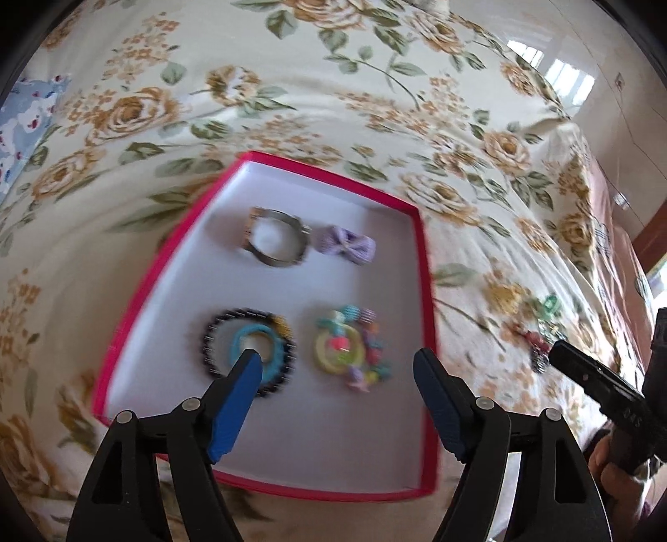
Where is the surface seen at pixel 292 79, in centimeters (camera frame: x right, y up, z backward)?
(-8.8, 39.9, -38.2)

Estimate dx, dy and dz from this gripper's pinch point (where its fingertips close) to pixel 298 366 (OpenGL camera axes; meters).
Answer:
(-0.028, -0.026, -0.053)

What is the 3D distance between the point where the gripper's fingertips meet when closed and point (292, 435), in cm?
7.8

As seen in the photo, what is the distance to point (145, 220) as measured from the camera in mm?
205

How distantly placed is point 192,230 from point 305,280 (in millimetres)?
114

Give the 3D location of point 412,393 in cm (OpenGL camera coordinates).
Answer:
(6.2, -9.0, -19.5)

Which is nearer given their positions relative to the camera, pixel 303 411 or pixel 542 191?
pixel 303 411

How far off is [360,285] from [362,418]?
0.396 feet

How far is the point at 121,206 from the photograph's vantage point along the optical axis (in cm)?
21.1

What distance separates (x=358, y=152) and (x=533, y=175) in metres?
0.61

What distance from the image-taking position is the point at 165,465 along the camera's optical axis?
0.12 metres

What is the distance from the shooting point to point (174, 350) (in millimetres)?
158

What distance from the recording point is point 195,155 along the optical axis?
29.1 cm

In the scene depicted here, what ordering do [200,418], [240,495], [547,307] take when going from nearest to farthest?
[200,418]
[240,495]
[547,307]

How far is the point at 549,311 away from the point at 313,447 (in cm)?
36.3

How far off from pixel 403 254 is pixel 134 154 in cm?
41.7

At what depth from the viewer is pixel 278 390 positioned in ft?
0.55

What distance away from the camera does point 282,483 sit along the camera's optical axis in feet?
0.43

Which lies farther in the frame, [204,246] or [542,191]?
[542,191]

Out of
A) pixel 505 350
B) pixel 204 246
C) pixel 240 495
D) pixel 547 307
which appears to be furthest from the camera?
pixel 547 307

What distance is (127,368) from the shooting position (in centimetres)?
13.2

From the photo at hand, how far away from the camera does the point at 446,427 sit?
0.237 feet

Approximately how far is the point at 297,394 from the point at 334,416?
31 mm

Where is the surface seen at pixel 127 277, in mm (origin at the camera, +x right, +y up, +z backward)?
(-182, 7, -170)

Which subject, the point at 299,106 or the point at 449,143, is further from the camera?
the point at 449,143

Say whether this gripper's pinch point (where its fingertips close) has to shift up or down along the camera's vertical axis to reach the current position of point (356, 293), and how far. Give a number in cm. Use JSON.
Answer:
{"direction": "up", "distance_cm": 2.7}

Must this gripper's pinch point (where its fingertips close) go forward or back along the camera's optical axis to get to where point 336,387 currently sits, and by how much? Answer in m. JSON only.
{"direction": "forward", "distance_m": 0.052}
